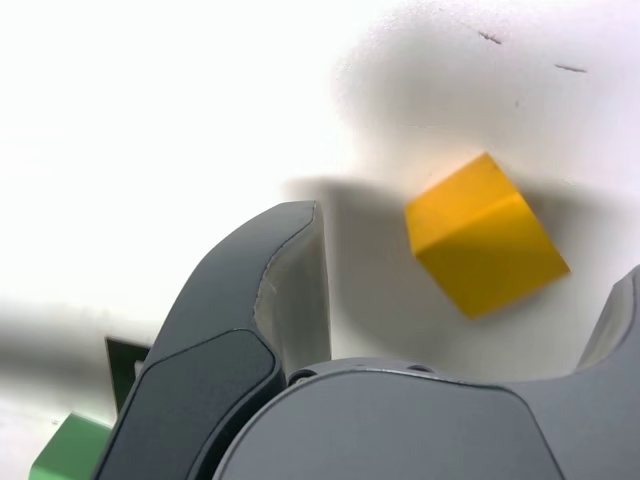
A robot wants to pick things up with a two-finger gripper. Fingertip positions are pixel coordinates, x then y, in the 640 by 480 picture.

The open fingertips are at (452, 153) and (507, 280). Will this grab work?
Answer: Yes

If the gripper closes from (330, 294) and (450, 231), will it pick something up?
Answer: No

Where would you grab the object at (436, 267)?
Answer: [[409, 261], [547, 181]]

